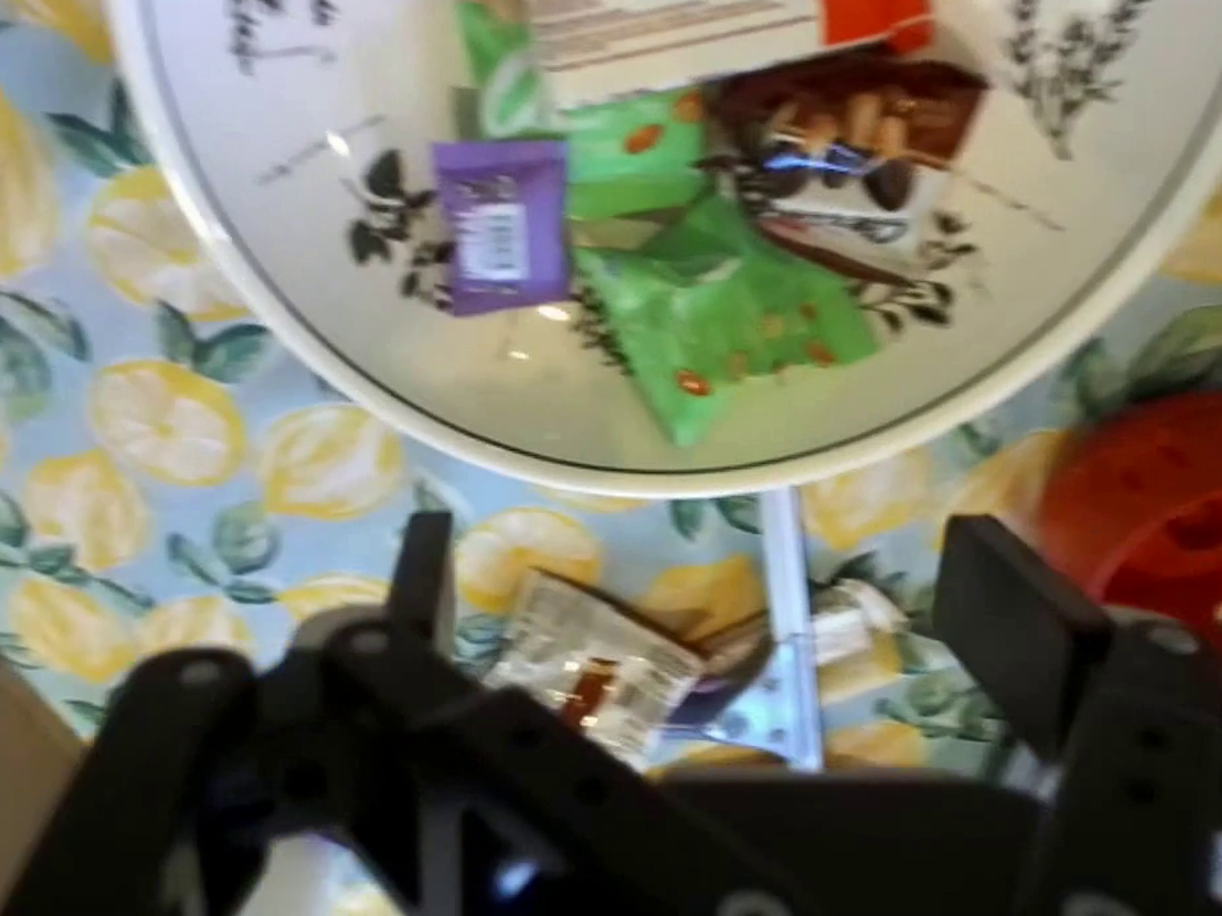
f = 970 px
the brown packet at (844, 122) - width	86 mm.
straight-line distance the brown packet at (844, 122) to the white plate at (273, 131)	190 mm.
